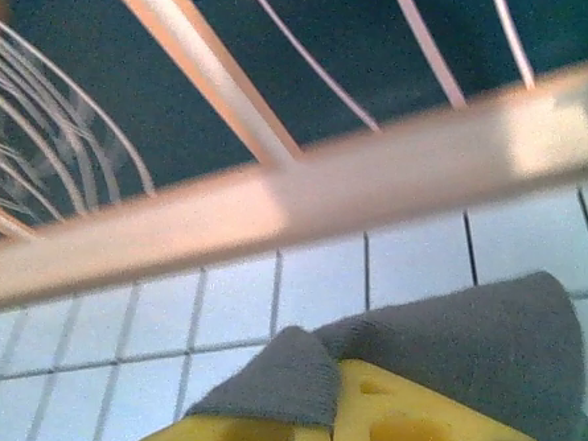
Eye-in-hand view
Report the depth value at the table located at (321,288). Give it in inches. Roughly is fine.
roughly 20 in
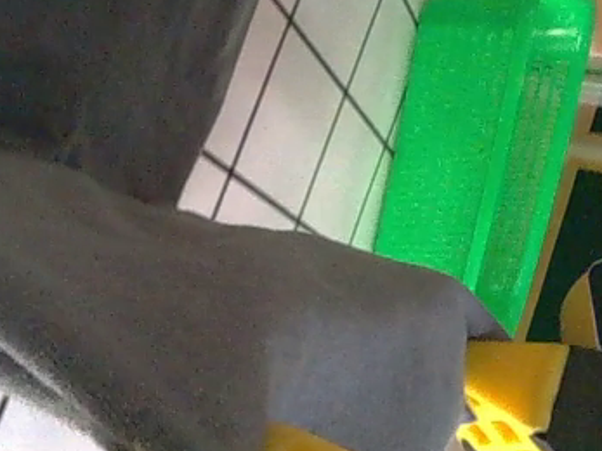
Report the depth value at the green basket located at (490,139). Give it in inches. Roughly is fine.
roughly 21 in
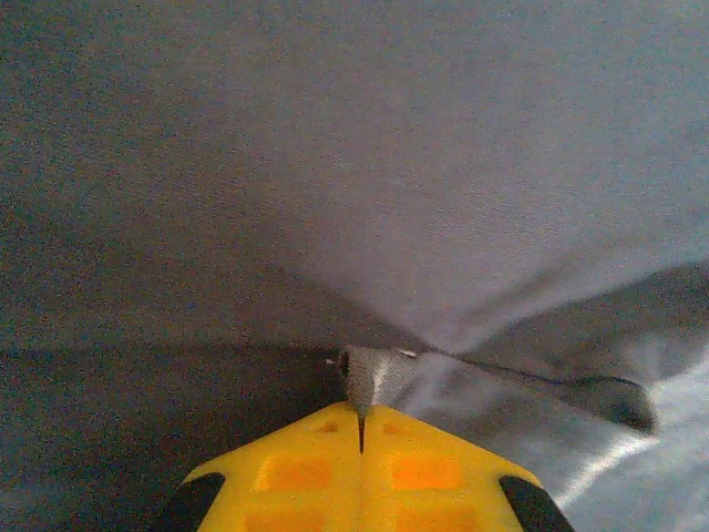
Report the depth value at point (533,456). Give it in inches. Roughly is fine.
roughly 5 in
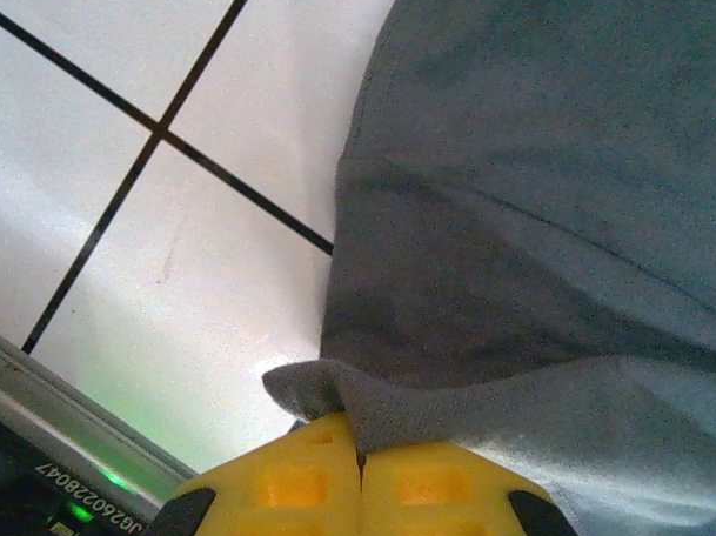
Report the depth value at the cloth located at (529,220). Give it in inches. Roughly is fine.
roughly 6 in
